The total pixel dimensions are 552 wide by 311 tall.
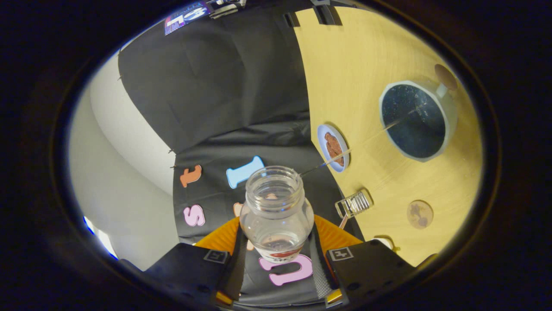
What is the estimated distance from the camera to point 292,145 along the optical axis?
38.28 inches

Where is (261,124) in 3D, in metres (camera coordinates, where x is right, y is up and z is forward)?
(-0.148, 0.350, 1.139)

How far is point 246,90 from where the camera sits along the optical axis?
89.9cm

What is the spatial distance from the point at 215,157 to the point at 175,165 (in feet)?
2.006

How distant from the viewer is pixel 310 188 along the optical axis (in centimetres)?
77.6

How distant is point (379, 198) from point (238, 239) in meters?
0.380

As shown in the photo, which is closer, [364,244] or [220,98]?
[364,244]

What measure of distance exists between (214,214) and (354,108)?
39.61 inches

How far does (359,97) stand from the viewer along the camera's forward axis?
251 millimetres

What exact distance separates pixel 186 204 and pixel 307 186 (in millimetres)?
973

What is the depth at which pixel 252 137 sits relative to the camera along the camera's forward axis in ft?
3.672

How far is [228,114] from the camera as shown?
3.454 ft

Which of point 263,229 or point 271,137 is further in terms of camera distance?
point 271,137

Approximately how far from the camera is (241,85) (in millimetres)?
866

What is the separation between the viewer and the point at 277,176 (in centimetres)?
9.8

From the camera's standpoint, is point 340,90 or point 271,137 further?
point 271,137

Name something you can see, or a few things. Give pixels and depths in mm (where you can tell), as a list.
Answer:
- clear ribbed cap (353, 204)
- round blue coaster (333, 148): 500 mm
- clear glass bottle (276, 211)
- pale mug (416, 121)
- wooden table (366, 65)
- brown disc (419, 214)

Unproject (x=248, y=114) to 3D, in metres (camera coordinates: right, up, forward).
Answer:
(-0.253, 0.434, 1.075)
